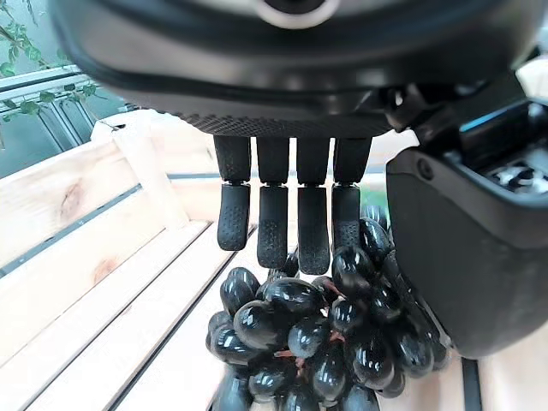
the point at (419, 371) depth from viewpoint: 8.9 centimetres
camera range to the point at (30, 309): 22.1 centimetres
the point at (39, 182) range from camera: 23.1 centimetres
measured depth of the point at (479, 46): 4.4 centimetres
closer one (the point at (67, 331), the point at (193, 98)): the point at (193, 98)
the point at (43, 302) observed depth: 22.9 centimetres
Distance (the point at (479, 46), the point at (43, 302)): 33.0 centimetres
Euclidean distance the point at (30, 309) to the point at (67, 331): 3.7 centimetres
